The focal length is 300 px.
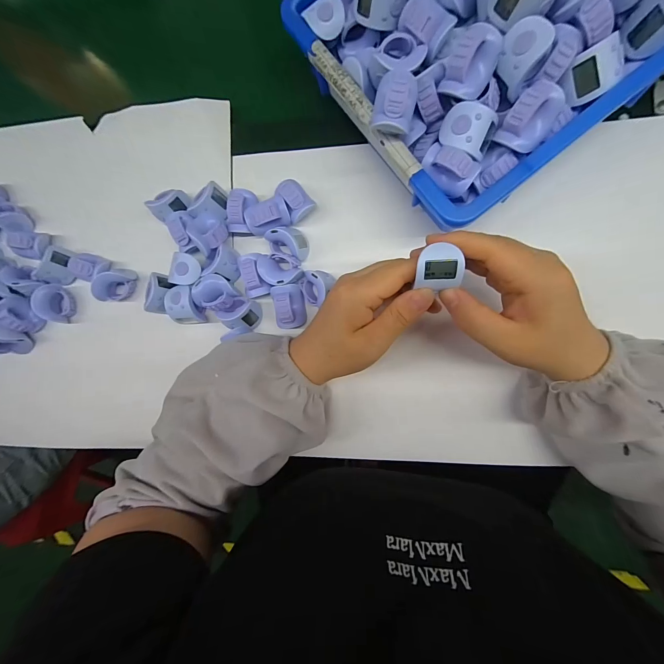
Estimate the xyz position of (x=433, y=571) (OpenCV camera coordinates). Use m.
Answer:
(0.064, 0.151, 0.188)

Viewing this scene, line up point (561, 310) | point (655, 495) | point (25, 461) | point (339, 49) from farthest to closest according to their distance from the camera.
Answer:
point (25, 461), point (339, 49), point (655, 495), point (561, 310)

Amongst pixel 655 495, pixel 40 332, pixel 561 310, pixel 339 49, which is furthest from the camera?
pixel 40 332

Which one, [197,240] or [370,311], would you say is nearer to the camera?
[370,311]

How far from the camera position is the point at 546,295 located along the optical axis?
0.592 ft

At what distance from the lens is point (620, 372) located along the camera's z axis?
0.19 meters

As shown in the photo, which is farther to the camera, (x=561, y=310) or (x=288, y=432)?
(x=288, y=432)

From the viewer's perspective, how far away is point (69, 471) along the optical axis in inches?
25.20

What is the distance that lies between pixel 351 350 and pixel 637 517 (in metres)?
0.27

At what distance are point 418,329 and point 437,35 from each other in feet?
0.75

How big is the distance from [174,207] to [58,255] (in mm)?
142

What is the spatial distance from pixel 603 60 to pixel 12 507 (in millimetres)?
1003

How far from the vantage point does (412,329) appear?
29.4 centimetres

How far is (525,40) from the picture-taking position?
196 mm

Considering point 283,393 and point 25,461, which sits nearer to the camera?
point 283,393

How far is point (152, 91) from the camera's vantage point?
4.547ft

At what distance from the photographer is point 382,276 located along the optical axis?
0.21 metres

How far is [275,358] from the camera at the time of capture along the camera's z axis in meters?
0.23

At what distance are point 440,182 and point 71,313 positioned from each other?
1.291ft

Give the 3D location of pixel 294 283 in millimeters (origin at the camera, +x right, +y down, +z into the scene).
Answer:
(-36, -46, 286)

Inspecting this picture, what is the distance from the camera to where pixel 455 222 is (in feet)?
0.73

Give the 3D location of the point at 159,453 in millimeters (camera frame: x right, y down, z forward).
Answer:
(-142, 100, 246)

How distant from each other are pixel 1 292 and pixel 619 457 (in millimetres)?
569
